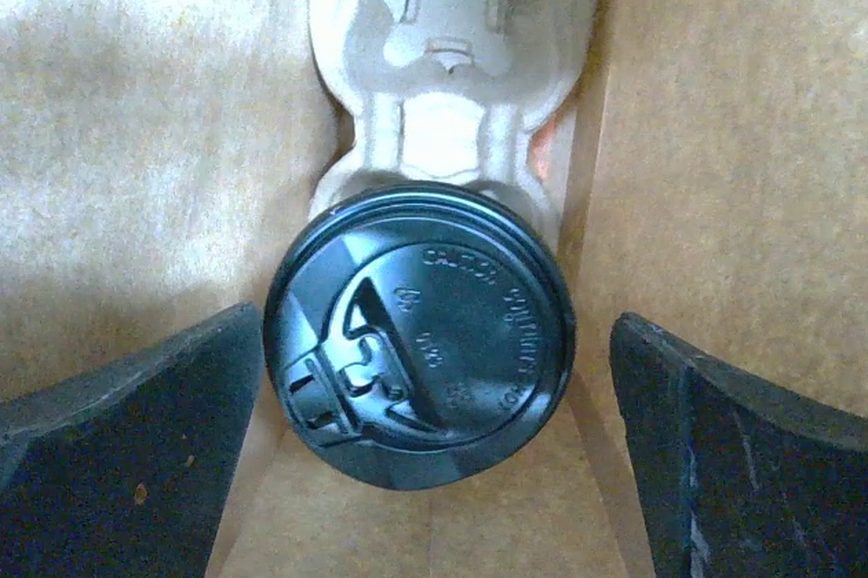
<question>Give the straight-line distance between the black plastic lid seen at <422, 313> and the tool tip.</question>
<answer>Distance is 11 millimetres.</answer>
